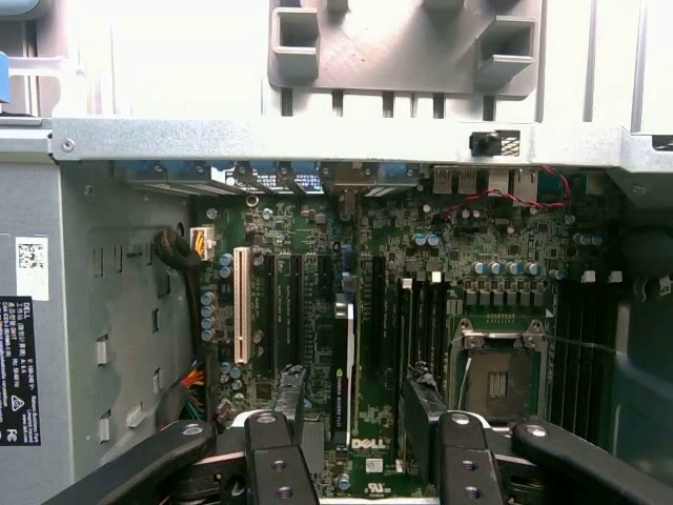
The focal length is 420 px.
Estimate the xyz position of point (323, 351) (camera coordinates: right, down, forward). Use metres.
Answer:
(-0.009, 0.073, 0.320)

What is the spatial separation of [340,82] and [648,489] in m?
0.308

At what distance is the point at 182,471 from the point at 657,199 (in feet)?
0.934

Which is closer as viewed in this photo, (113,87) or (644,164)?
(644,164)

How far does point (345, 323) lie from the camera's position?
246mm

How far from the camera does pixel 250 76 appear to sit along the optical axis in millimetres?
322

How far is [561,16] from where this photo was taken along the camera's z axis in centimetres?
32.1

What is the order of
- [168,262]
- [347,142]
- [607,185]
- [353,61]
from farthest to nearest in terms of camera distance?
[353,61] → [607,185] → [168,262] → [347,142]

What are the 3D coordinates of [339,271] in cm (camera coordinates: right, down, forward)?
(0.3, 1.1, 31.5)

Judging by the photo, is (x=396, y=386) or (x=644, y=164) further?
(x=396, y=386)

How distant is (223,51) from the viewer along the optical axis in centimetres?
32.1

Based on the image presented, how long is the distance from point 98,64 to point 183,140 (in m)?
0.232

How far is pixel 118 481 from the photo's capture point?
0.250 ft

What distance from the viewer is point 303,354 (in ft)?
1.049

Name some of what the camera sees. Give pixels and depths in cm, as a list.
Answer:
- gpu (343, 358): 25.2 cm
- bare metal CPU socket (494, 368): 31.9 cm
- motherboard (422, 242): 30.5 cm

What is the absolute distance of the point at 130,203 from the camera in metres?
0.222

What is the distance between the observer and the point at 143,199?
23.7 centimetres

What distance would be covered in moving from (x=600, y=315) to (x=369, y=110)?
24.0 centimetres
